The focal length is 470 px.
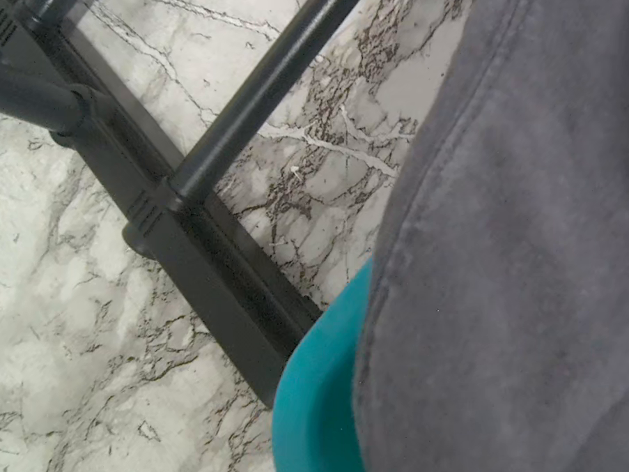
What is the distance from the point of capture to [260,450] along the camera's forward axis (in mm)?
248

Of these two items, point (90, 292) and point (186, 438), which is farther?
point (90, 292)

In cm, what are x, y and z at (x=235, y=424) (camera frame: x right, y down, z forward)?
(-3.7, 9.1, 25.6)

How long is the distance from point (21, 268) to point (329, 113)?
214 mm

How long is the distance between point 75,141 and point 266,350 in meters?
0.15

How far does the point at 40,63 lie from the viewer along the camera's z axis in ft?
0.97

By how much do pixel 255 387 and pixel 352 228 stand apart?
0.08 meters

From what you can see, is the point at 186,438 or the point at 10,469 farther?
the point at 10,469

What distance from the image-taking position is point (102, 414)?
295 mm

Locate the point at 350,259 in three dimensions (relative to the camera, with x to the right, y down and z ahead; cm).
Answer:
(2.0, 1.1, 23.8)

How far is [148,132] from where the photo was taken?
292mm

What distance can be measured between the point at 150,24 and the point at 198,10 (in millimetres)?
33

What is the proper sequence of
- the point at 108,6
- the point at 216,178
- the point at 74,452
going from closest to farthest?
the point at 216,178
the point at 74,452
the point at 108,6

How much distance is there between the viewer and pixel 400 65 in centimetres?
23.6

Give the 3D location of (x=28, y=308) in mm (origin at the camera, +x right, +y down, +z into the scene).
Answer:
(-164, 41, 328)

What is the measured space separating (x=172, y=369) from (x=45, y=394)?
0.284ft

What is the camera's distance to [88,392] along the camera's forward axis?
0.30 m

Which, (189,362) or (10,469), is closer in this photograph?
(189,362)

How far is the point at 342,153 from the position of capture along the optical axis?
24.6 centimetres

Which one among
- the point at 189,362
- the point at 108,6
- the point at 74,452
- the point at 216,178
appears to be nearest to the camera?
the point at 216,178

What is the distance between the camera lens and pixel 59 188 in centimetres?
33.0

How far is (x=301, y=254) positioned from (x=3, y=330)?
7.87 inches

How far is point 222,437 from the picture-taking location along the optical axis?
0.26m
